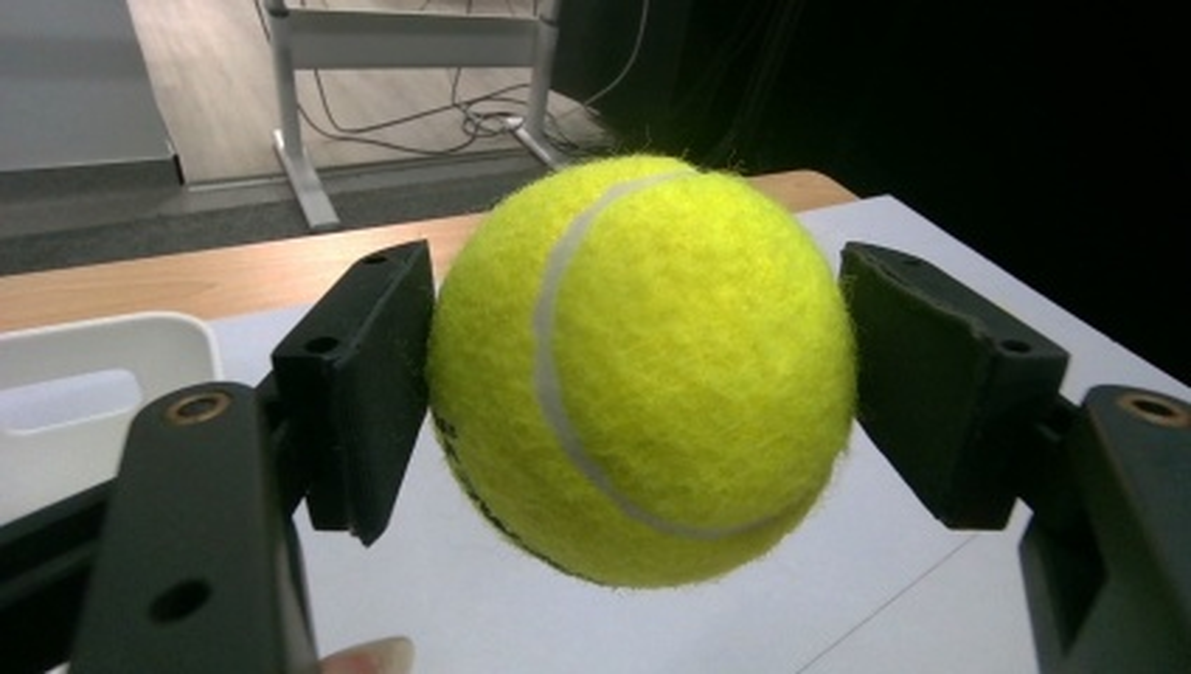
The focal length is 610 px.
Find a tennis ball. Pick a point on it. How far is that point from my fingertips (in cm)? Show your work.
Where the fingertips would meet: pixel (622, 310), depth: about 10.8 cm
Tennis ball: pixel (641, 363), depth: about 7.8 cm
Ahead = object depth - fingertip depth = 7.8 - 10.8 = -3.0 cm
Right of the fingertips: about 0.1 cm
Down from the fingertips: about 0.8 cm
Straight-line distance = sqrt(ahead^2 + right^2 + down^2) = sqrt((-3.0)^2 + 0.1^2 + 0.8^2) = 3.1 cm
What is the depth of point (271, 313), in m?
0.360
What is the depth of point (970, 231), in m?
1.238
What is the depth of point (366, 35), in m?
1.621
